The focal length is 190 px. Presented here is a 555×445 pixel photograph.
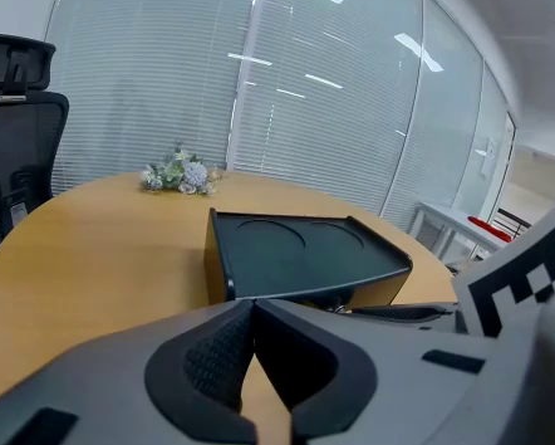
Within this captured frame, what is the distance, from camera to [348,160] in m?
1.012

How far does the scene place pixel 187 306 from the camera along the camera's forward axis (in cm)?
17.0

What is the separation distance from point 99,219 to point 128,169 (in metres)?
0.640

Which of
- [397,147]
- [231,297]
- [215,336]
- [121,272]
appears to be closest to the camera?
[215,336]

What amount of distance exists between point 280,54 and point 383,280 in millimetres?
948

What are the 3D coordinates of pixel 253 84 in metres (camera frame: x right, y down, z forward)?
(-0.094, -0.603, 0.710)

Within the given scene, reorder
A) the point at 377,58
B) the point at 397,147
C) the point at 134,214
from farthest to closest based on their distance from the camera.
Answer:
the point at 397,147 > the point at 377,58 > the point at 134,214

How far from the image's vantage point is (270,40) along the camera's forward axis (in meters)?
0.636

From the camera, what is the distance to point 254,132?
0.807 m

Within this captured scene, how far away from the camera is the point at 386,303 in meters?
0.225

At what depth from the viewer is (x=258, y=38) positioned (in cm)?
61.7

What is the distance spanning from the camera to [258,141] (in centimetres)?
83.2

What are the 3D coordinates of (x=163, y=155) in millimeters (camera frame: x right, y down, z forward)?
(-505, -302, 728)

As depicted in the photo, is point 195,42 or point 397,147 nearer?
point 195,42

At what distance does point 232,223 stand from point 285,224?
0.070 meters

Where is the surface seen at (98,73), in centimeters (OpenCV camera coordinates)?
(-75.1, -64.4, 46.2)

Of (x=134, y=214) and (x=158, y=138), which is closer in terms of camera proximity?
(x=134, y=214)

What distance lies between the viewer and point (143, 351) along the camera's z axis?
1.97 inches

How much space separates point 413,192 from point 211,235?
1.590 m

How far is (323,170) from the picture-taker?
993 millimetres

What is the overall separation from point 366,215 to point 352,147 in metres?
0.527

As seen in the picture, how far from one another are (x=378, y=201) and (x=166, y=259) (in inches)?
51.24

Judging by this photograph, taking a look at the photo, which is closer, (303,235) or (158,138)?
(303,235)
